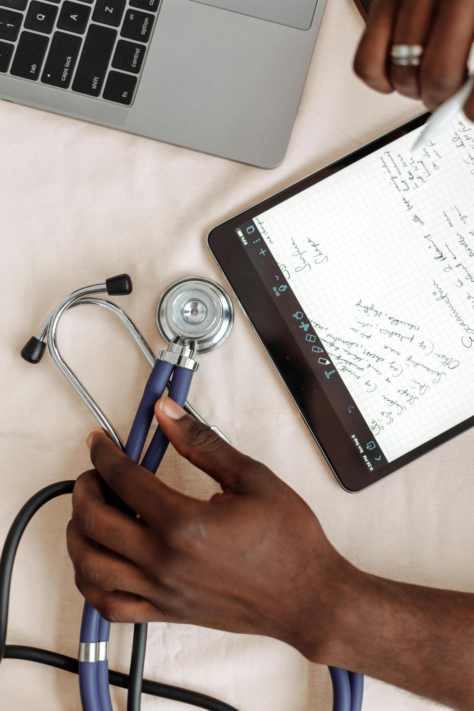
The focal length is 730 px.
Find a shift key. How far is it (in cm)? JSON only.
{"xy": [94, 60], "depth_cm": 40.2}
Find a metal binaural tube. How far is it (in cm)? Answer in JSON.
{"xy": [136, 339], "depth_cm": 38.9}
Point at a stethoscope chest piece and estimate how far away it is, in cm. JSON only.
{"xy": [195, 313], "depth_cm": 40.2}
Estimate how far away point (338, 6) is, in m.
0.418
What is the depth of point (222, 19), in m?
0.407
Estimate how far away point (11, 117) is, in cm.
42.0
